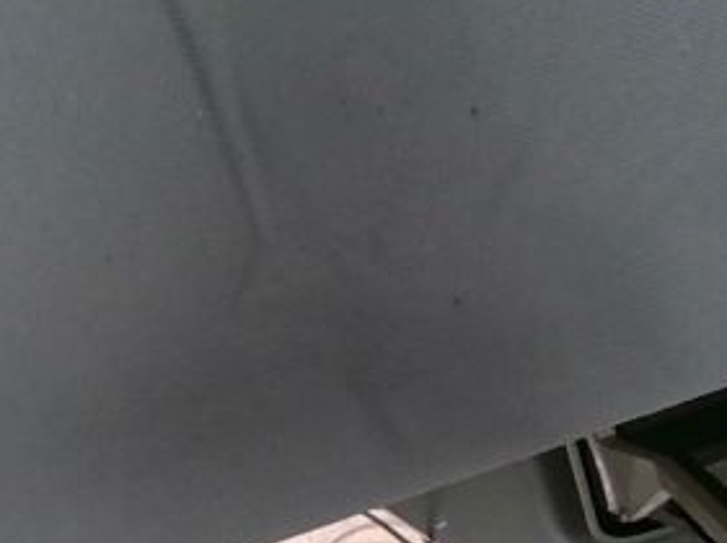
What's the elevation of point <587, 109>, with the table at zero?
Its height is 0.000 meters.
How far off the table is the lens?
The camera is at 0.184 meters.
